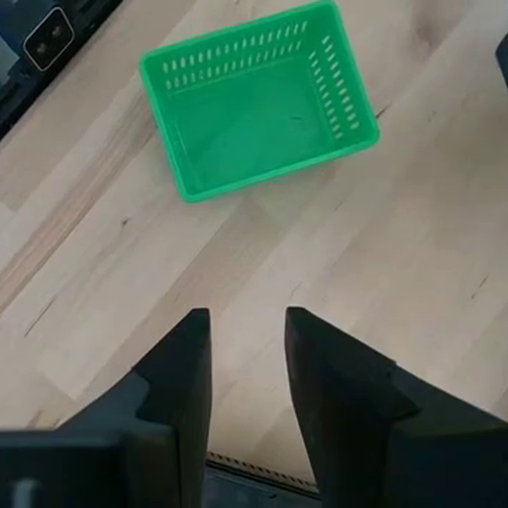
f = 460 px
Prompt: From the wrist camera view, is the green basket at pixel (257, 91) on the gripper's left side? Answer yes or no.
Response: No

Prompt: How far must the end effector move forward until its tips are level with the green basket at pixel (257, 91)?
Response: 32.1 cm

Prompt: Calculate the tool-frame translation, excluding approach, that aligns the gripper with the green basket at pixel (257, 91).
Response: Right by 3.2 cm; up by 4.7 cm

